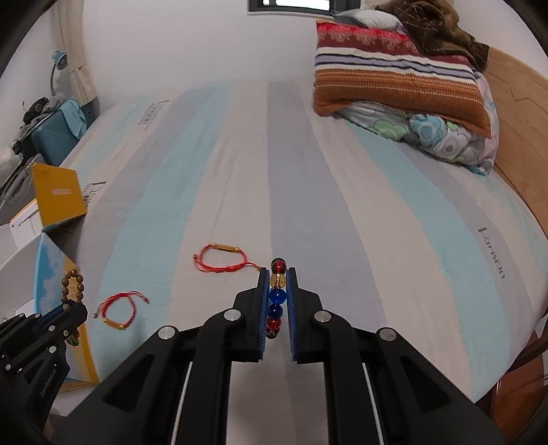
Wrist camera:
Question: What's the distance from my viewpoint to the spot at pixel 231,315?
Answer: Approx. 2.8 in

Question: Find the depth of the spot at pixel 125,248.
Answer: Approx. 12.2 in

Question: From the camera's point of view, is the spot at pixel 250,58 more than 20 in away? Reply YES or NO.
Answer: YES

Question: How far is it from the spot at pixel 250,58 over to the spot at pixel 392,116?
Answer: Approx. 29.1 in

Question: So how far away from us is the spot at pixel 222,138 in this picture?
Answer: Approx. 22.6 in

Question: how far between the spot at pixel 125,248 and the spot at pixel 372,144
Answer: Approx. 28.0 in

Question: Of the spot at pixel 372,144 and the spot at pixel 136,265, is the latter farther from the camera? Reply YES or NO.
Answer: NO

